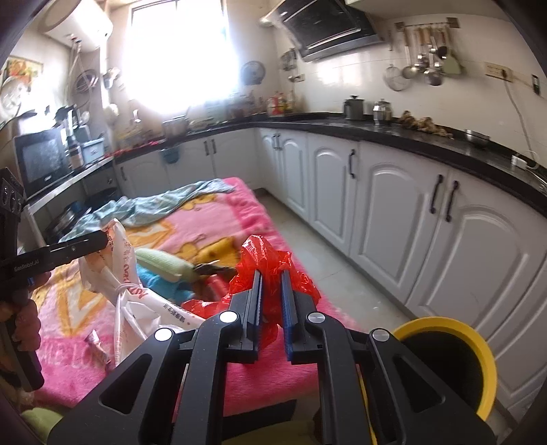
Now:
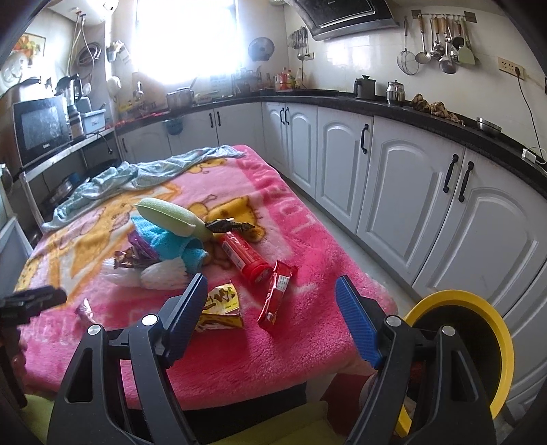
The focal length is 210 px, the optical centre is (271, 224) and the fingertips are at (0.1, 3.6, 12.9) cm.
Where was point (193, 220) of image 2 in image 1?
[180, 268]
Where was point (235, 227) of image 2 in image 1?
[219, 270]
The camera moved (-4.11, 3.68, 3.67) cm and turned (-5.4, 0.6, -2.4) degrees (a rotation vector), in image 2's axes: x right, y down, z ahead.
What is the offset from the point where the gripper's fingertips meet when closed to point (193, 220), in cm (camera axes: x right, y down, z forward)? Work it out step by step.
Same point in image 1: (180, 268)
Lens distortion: too large to triangulate
Estimated depth ≈ 23.0 cm
Right of the camera ≈ -9.0 cm
Down from the camera ≈ -0.5 cm
From the fingertips = (right, down, depth) − fingertips = (-9.0, -0.5, 23.0) − (0.1, 3.6, 12.9) = (-9.1, -4.1, 10.1) cm
Between the fingers? no
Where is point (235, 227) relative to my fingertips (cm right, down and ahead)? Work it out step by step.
Same point in image 1: (219, 270)
Lens distortion: too large to triangulate
Estimated depth ≈ 30.7 cm
Right of the camera = (x − centre x) × depth / focal length = (235 − 271) × 30.7 / 210 = -5.3 cm
Down from the camera = (y − centre y) × depth / focal length = (227 − 224) × 30.7 / 210 = 0.4 cm
From the fingertips = (right, down, depth) − fingertips = (-5.3, 0.4, 30.7) − (0.1, 3.6, 12.9) = (-5.4, -3.2, 17.8) cm
Between the fingers? no
